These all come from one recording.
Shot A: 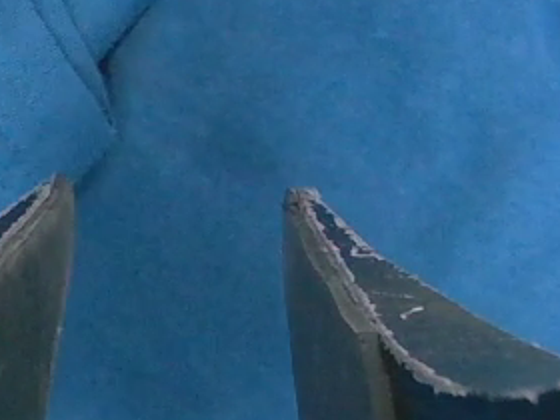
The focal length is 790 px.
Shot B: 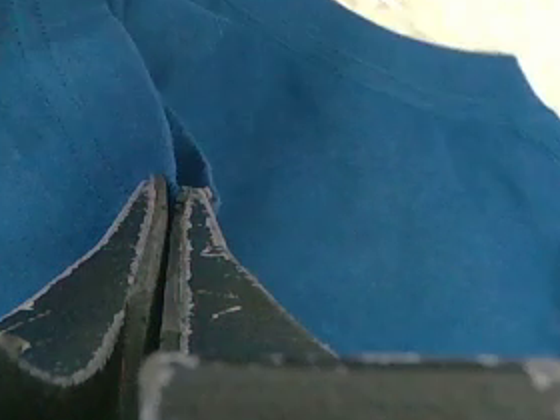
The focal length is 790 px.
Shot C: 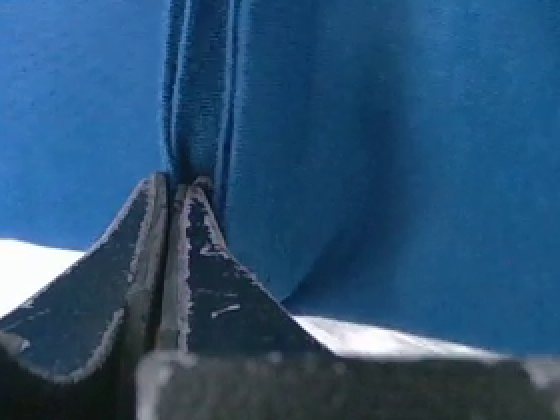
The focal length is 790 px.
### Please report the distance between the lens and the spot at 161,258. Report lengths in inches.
4.2

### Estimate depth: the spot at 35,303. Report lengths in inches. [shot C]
3.5

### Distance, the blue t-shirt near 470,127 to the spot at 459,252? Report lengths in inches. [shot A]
1.2

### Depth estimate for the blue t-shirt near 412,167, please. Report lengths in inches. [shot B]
10.8

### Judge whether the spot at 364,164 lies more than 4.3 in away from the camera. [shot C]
Yes.

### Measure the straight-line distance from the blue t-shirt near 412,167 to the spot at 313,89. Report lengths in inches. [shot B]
1.7

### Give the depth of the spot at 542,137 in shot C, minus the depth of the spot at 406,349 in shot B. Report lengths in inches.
-3.6

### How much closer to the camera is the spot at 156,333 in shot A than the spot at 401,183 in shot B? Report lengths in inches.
3.6

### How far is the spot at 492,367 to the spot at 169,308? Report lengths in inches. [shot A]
4.5

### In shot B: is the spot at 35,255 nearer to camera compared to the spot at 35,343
No.

